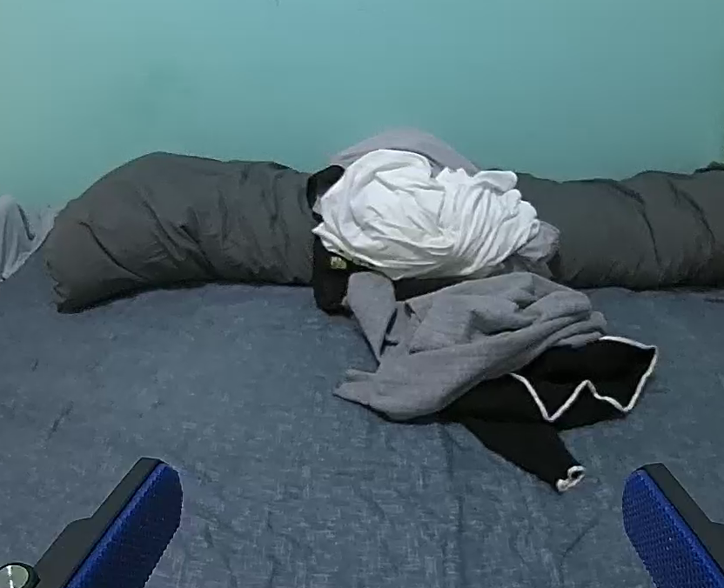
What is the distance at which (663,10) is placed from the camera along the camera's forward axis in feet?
3.652

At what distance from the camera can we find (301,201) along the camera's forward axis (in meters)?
1.118

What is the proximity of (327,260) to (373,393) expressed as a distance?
0.339 m

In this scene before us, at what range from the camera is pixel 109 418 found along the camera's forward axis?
728 millimetres

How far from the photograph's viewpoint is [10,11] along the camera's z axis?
114.8cm

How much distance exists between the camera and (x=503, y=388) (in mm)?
723

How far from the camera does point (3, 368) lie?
32.22 inches

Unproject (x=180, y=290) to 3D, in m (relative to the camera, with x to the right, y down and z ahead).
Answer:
(-0.378, -0.009, 1.073)

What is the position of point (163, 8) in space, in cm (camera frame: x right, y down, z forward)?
(-52.4, -73.6, 117.8)

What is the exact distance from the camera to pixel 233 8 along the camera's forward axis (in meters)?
1.185

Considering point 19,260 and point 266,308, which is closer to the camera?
point 266,308

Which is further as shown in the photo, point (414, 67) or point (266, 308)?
point (414, 67)

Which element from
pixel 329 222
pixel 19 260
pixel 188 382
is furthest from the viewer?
pixel 19 260

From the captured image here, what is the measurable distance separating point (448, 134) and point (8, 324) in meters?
1.135

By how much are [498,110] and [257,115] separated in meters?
0.616

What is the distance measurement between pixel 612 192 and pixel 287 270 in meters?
0.755

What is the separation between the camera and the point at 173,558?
0.508m

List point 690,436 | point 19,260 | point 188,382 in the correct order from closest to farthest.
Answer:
point 690,436, point 188,382, point 19,260

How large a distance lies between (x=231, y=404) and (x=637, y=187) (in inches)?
39.97

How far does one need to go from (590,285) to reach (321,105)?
78.0 cm

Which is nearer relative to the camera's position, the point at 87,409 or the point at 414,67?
the point at 87,409

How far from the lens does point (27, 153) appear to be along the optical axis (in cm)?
133.3

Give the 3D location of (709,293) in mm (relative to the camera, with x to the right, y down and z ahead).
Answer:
(779, -4, 1025)
